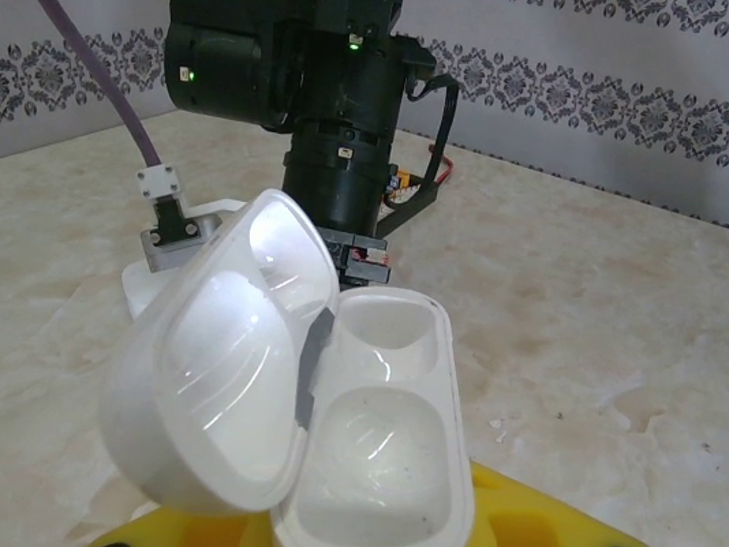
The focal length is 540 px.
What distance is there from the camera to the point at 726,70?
598mm

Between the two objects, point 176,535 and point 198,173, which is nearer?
point 176,535

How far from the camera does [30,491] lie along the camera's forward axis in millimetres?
254

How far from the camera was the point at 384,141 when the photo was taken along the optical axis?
29.4cm

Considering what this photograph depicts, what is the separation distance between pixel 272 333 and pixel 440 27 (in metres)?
0.77

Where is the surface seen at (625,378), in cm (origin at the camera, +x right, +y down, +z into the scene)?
(17.8, 7.2, 36.2)

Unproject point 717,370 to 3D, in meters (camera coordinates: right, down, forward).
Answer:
(0.252, 0.069, 0.378)

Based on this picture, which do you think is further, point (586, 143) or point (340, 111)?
point (586, 143)

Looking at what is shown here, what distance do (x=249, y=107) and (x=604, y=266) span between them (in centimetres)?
35.2

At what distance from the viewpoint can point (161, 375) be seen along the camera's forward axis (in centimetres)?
4.9

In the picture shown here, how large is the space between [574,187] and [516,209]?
114mm

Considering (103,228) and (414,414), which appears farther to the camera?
(103,228)

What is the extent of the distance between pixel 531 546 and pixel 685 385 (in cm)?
35.7

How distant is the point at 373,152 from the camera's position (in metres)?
0.29

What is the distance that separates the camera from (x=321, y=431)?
0.07 metres

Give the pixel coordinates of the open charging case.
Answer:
[374, 494]

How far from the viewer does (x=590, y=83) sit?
0.68 m

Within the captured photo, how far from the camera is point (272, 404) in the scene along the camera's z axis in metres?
0.06
